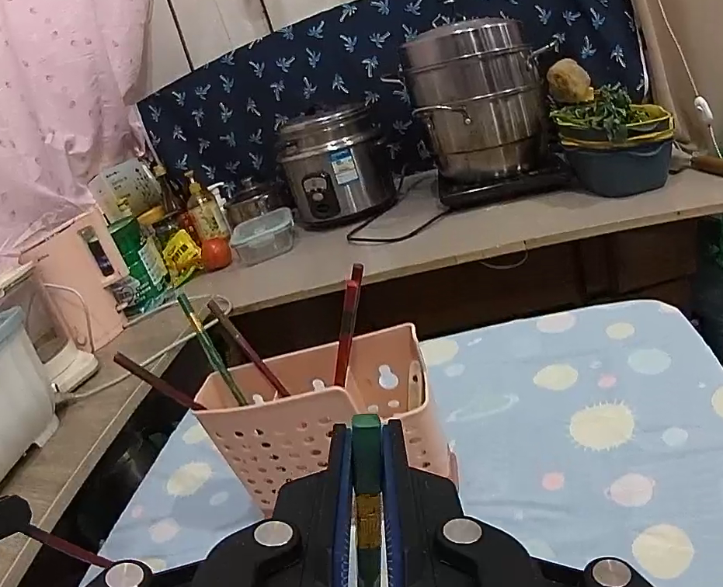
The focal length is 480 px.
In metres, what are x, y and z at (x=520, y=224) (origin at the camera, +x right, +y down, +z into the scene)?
(0.277, -0.122, 0.804)

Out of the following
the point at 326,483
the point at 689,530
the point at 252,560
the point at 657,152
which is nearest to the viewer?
the point at 252,560

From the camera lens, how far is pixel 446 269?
868mm

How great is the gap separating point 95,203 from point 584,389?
1250 mm

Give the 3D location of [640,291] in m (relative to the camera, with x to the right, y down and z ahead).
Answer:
(0.565, -0.011, 0.863)

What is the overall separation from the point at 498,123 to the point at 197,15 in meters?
1.01

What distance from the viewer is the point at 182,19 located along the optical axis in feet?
4.13

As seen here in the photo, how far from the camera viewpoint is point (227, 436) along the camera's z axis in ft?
1.19

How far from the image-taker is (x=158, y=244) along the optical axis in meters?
1.16

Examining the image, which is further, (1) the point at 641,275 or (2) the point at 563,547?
(1) the point at 641,275

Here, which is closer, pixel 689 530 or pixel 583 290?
pixel 689 530

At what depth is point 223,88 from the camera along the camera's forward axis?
1.26 metres

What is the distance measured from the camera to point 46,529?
400mm

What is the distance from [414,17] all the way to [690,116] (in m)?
0.75

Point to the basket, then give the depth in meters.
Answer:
(286, 437), 0.351 meters

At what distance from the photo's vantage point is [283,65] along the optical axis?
3.961 ft

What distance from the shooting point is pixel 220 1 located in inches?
48.38

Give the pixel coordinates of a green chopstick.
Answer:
(369, 577)

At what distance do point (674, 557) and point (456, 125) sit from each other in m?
0.82
